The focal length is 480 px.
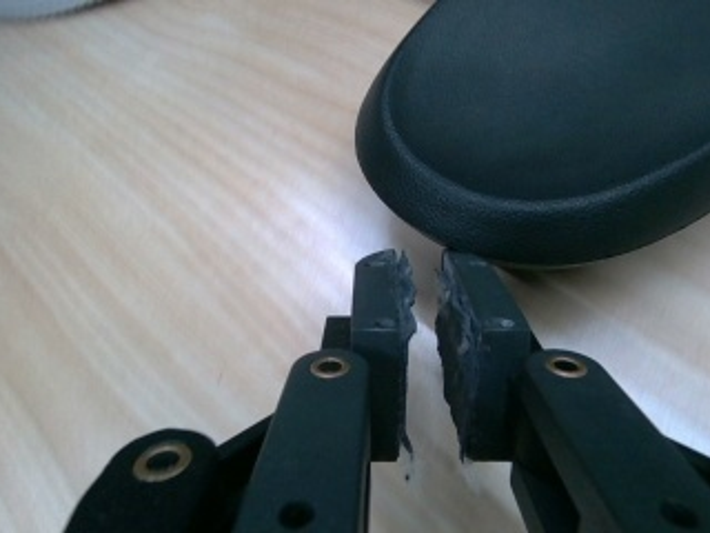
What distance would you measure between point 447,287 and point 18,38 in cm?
25.2

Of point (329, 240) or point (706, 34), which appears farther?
point (329, 240)

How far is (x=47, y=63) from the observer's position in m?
0.22

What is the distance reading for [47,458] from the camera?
0.13 meters

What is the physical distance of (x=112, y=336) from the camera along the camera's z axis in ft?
0.47

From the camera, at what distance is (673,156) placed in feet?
0.27

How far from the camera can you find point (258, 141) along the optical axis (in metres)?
0.17

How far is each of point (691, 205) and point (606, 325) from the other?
38 mm

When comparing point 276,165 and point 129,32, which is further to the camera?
point 129,32

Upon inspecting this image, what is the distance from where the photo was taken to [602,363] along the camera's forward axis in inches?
4.37

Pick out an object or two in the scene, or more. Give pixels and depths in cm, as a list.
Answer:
- black slipper (602,123): 8.9 cm

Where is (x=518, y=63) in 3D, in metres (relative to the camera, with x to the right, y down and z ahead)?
(0.035, -0.044, 0.102)

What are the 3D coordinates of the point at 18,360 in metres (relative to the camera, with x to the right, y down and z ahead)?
(-0.099, 0.028, 0.148)

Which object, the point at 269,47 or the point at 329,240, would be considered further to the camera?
the point at 269,47

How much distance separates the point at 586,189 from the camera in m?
0.08

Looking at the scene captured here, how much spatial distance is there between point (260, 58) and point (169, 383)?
12.7 centimetres

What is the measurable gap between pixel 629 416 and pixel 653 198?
0.04 metres

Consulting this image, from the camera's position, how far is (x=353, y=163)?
155 millimetres
